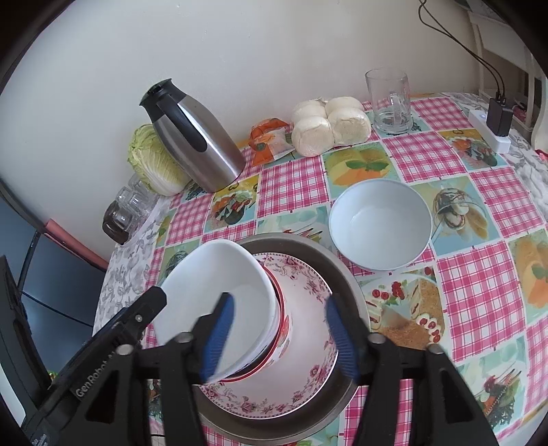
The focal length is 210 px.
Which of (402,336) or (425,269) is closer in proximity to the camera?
(402,336)

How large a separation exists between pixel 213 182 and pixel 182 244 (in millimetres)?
152

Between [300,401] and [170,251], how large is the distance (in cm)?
39.9

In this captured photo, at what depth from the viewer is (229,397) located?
17.4 cm

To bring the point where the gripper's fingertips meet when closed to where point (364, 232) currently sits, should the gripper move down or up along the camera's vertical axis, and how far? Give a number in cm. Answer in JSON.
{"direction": "up", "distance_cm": 4.7}

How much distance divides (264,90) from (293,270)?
0.472 meters

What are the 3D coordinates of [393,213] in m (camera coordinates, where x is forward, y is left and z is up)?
(0.224, -0.138, 0.033)

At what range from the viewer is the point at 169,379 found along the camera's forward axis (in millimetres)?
51

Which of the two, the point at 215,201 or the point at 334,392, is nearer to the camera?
the point at 334,392

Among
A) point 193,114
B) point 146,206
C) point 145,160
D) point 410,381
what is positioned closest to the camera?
point 410,381

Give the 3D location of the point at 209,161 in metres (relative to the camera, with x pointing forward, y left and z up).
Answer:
(0.398, 0.142, 0.167)

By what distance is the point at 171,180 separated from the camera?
18.59 inches

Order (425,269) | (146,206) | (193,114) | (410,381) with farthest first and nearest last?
(146,206) > (193,114) > (425,269) > (410,381)

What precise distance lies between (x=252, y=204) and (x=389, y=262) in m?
0.257

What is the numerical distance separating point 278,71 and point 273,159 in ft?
0.829

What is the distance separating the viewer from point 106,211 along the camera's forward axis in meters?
0.527

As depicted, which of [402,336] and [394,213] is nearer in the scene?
[402,336]

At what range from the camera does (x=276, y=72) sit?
15.52 inches

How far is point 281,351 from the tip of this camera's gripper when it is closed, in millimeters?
60

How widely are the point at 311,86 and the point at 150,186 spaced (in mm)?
500

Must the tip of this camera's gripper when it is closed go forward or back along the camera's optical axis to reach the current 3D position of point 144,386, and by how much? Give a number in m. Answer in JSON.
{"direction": "back", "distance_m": 0.073}

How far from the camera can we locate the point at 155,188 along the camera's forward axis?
1.586 ft

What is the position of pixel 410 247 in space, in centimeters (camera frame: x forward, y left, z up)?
(19.1, -14.1, -0.6)

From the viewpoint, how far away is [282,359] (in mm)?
191

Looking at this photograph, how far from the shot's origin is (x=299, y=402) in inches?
5.55

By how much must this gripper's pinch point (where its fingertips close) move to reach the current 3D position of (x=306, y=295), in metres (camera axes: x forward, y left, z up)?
(0.087, -0.029, -0.020)

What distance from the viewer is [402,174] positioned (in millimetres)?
271
